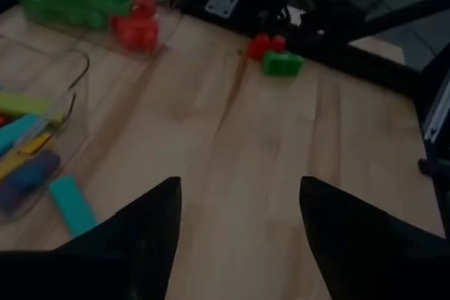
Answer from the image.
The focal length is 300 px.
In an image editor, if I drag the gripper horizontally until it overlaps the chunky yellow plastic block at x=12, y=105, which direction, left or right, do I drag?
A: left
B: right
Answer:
A
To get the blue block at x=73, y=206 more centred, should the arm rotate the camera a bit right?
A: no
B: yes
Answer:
A
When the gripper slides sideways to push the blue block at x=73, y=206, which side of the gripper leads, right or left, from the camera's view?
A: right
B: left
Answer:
B
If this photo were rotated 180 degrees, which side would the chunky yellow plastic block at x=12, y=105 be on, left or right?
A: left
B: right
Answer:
B
